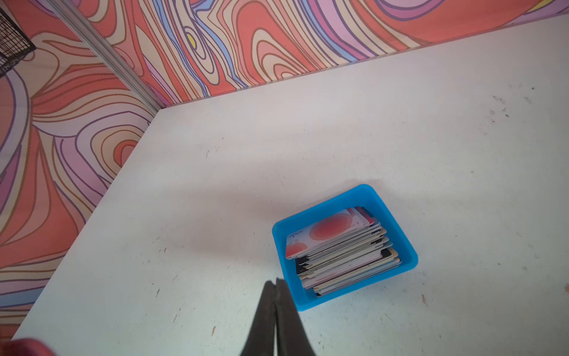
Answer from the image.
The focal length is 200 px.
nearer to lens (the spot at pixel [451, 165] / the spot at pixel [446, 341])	the spot at pixel [446, 341]
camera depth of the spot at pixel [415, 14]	374 mm
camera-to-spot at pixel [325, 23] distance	421 mm
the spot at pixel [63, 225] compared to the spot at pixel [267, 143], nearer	the spot at pixel [267, 143]
